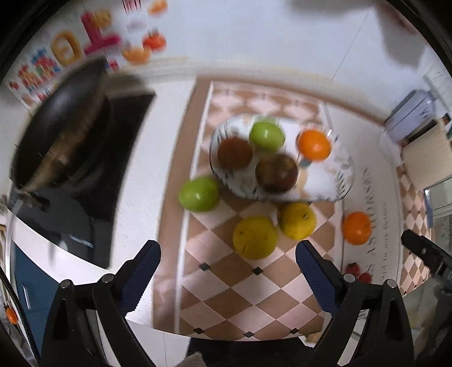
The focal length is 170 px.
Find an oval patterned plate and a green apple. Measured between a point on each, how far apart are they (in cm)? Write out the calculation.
Oval patterned plate: pixel (336, 181), depth ≈ 28.1 cm
Green apple: pixel (266, 135), depth ≈ 25.4 cm
Difference across the image ≈ 16.2 cm
Depth difference = 28.1 - 25.4 = 2.7 cm
Total distance = √(difference across the image² + depth difference²) = √(16.2² + 2.7²) = 16.4 cm
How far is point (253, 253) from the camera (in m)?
0.208
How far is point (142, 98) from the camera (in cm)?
33.9
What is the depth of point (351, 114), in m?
0.351
